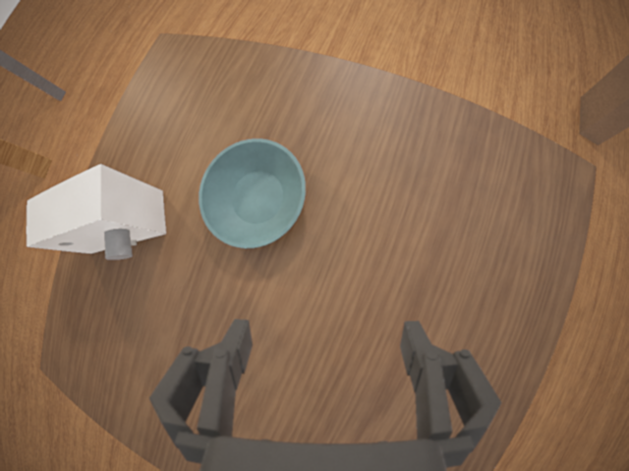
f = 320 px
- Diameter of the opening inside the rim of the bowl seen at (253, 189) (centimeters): 14.7
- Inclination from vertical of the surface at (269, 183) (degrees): 90
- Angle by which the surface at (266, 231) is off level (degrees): 41
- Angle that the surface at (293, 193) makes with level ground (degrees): 42
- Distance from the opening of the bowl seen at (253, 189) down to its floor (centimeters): 3.6
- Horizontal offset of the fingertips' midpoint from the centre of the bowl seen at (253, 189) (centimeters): 18.9
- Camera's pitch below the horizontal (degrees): 80
